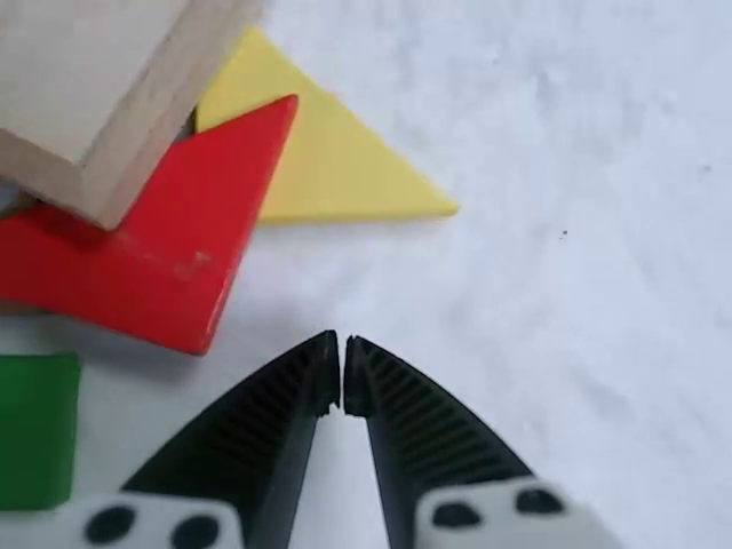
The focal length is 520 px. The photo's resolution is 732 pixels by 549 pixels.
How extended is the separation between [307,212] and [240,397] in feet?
0.157

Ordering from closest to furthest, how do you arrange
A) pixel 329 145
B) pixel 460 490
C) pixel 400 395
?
pixel 460 490, pixel 400 395, pixel 329 145

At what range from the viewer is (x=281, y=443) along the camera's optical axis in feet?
0.302

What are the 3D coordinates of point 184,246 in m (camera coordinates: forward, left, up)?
(0.116, 0.039, 0.004)

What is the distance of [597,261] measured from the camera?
14.5cm

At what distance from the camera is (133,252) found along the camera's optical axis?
0.115 m

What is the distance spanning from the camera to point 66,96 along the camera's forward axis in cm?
13.7

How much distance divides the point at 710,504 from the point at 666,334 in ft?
0.157

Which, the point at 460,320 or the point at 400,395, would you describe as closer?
the point at 400,395

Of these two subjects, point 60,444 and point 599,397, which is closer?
point 60,444

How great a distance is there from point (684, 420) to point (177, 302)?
136 mm

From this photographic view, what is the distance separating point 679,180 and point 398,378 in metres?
0.105

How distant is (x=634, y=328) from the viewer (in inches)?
5.66

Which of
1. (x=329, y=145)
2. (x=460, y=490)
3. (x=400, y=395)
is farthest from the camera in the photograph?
(x=329, y=145)

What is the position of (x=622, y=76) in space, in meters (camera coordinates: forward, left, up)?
(0.151, -0.076, 0.055)

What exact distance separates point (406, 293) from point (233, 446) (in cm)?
6.5

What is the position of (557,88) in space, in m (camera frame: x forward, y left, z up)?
(0.149, -0.057, 0.051)

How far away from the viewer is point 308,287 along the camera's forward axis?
0.138 metres

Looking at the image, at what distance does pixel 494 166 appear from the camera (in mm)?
145

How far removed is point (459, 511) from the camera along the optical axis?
7.4 cm

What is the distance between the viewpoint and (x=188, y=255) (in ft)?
0.382

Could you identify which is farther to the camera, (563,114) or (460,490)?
(563,114)

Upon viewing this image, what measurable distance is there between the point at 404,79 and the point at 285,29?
3.6 centimetres
